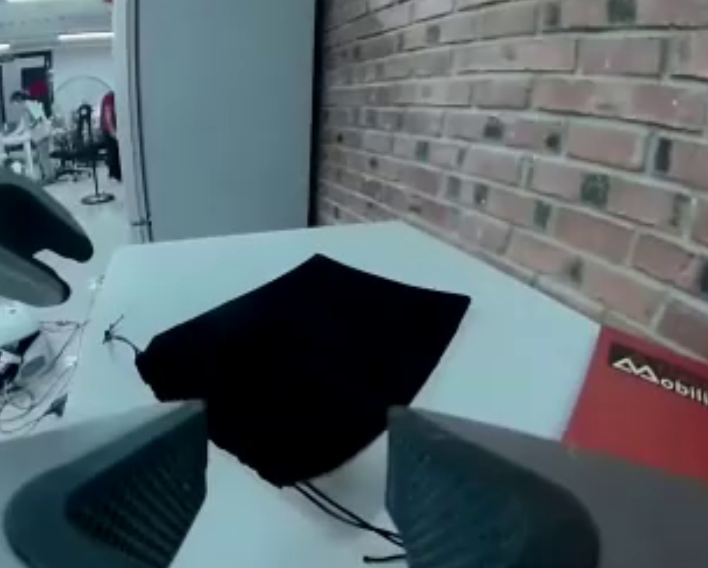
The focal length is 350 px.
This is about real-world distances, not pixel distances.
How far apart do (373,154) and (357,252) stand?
35.7cm

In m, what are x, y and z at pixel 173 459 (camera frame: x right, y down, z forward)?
(-0.043, 0.045, 0.077)

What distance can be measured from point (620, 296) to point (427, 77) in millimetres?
514

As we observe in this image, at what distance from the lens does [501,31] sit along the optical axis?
0.462 metres

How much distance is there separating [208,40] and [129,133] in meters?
0.314

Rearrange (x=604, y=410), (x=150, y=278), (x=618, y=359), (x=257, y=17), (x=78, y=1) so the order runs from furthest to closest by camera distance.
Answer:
(x=78, y=1) > (x=257, y=17) > (x=150, y=278) > (x=618, y=359) > (x=604, y=410)

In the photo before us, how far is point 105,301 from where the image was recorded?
375 mm

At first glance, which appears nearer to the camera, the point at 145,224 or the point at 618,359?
the point at 618,359

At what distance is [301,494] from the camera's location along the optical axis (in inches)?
8.40

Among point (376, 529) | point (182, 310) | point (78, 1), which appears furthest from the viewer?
point (78, 1)

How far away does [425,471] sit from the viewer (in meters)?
0.090

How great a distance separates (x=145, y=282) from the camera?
427 millimetres

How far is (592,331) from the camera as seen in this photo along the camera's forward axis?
430 mm

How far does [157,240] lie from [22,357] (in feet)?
2.673

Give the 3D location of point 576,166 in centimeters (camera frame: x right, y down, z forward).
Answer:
(30.9, -15.1, 43.3)

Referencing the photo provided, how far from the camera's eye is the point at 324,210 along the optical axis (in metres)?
1.130

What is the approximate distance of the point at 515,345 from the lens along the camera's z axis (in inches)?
15.59

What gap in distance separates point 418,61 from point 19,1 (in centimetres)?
479.8

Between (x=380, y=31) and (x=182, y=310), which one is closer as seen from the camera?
(x=182, y=310)

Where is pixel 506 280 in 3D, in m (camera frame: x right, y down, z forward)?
(0.246, -0.002, 0.557)

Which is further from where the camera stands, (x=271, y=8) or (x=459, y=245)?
(x=271, y=8)

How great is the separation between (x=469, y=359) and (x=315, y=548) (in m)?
0.242

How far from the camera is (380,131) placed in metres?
0.797
